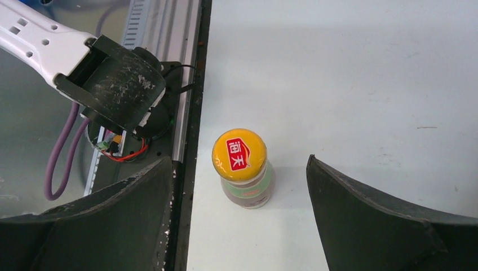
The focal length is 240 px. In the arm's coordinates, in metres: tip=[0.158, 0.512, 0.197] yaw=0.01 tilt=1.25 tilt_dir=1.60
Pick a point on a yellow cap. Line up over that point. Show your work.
Yellow cap: pixel (239, 155)
Spot straight below the gripper: (238, 163)
Gap right in the image ≈ 0.001 m
Gap up in the image ≈ 0.003 m
Image right, in the arm's axes = (cos(yaw), sin(yaw)) = (cos(0.01), sin(0.01)) = (1.000, 0.010)
Image up, in the arm's axes = (-sin(yaw), cos(yaw)) = (-0.010, 1.000)
Move = gap right × image right + gap up × image up = 0.001 × (1.000, 0.010) + 0.003 × (-0.010, 1.000) = (0.001, 0.003) m
New position = tip + move = (0.158, 0.512) + (0.001, 0.003) = (0.159, 0.515) m
Length of the move = √(0.001² + 0.003²) = 0.003 m
Lined up to begin with (within 0.02 m)? 0.003 < 0.02, so yes
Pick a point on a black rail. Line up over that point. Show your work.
Black rail: pixel (188, 113)
Spot straight below the gripper: (238, 163)
Gap right in the image ≈ -0.091 m
Gap up in the image ≈ 0.123 m
Image right, in the arm's axes = (cos(yaw), sin(yaw)) = (cos(0.01), sin(0.01)) = (1.000, 0.010)
Image up, in the arm's axes = (-sin(yaw), cos(yaw)) = (-0.010, 1.000)
Move = gap right × image right + gap up × image up = -0.091 × (1.000, 0.010) + 0.123 × (-0.010, 1.000) = (-0.092, 0.122) m
New position = tip + move = (0.158, 0.512) + (-0.092, 0.122) = (0.066, 0.634) m
Length of the move = √((-0.092)² + 0.122²) = 0.153 m
Lined up to begin with (within 0.02 m)? 0.153 ≥ 0.02, so no
